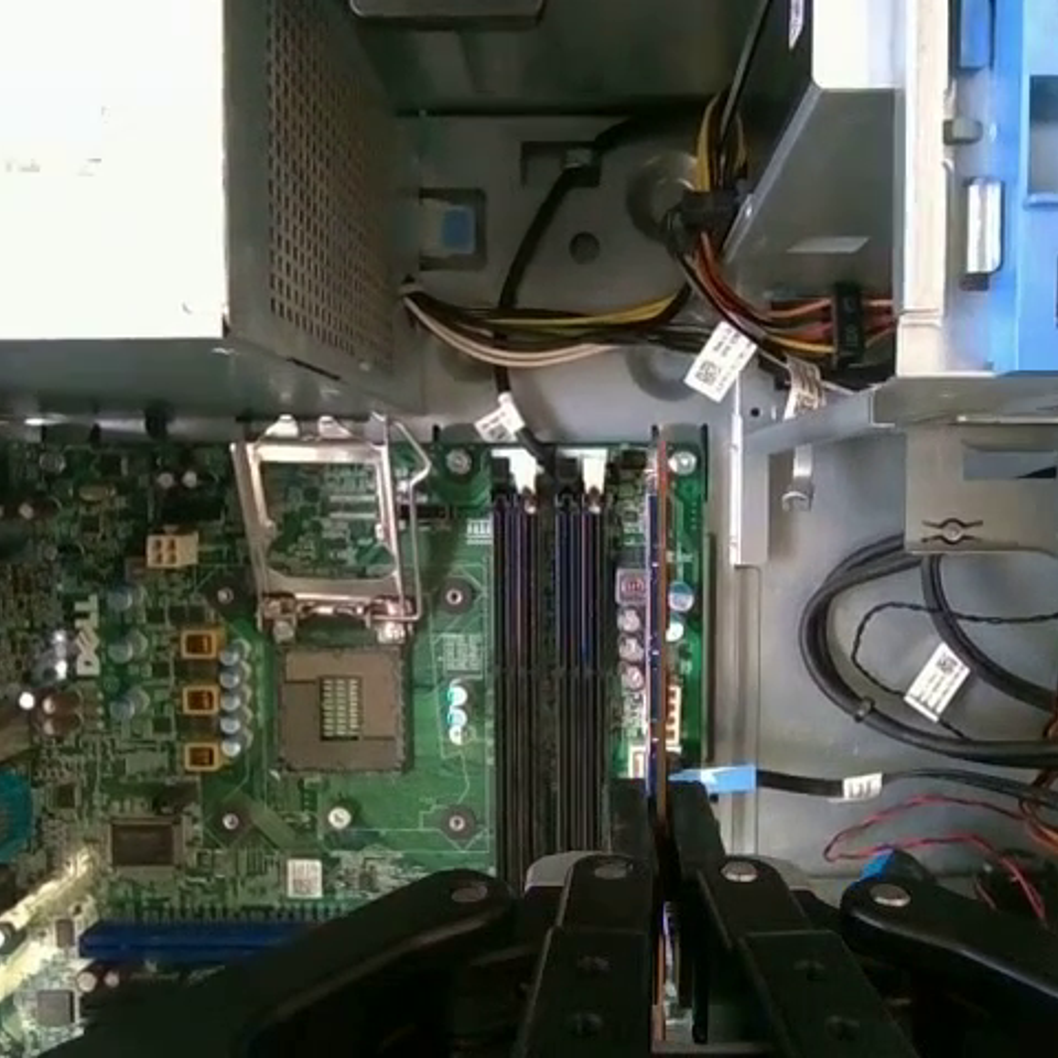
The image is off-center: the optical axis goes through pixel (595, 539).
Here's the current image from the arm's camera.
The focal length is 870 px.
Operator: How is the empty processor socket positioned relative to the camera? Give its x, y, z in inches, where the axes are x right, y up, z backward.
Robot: (-3.2, -2.2, -11.2)
